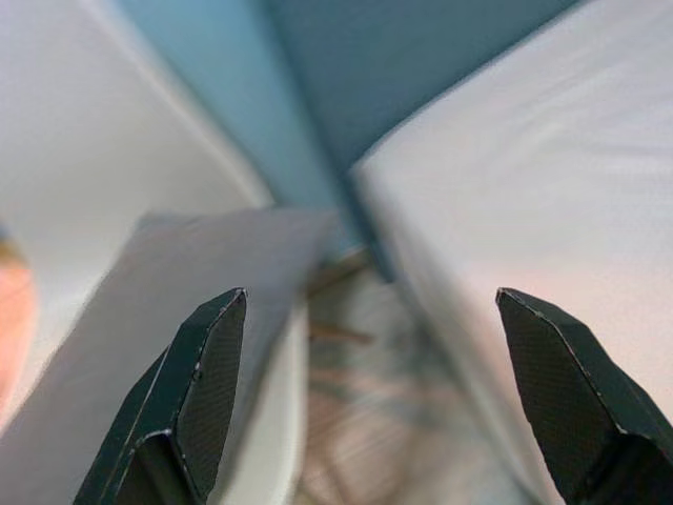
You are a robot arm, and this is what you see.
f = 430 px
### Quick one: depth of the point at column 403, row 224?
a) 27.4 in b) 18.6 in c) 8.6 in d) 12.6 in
b

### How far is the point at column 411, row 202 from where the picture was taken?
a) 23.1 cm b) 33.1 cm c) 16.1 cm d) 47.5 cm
d

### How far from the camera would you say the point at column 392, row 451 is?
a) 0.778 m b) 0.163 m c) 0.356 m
a

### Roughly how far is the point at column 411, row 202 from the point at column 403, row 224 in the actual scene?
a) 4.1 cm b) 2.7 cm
b

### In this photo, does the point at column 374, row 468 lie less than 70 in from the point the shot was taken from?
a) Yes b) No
a

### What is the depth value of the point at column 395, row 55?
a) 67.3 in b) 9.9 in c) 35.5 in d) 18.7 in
d

